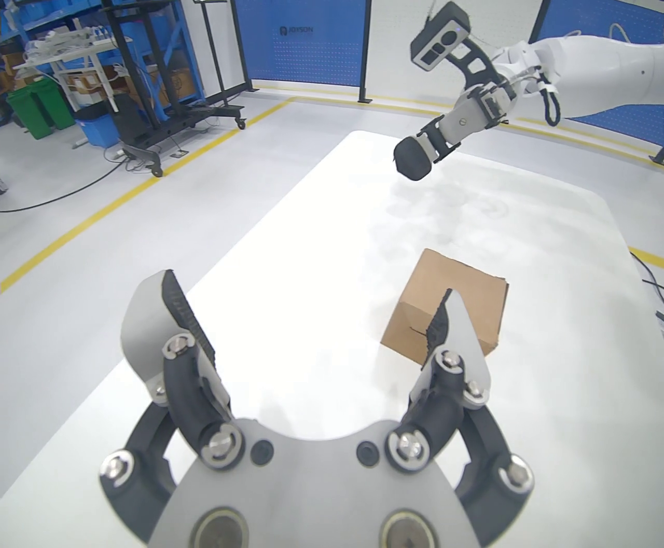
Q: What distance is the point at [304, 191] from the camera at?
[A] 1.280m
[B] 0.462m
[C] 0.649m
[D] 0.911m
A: B
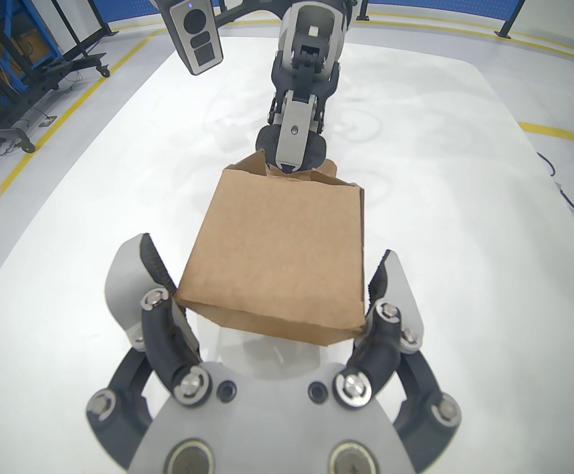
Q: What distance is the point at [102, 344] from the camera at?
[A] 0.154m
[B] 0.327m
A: A
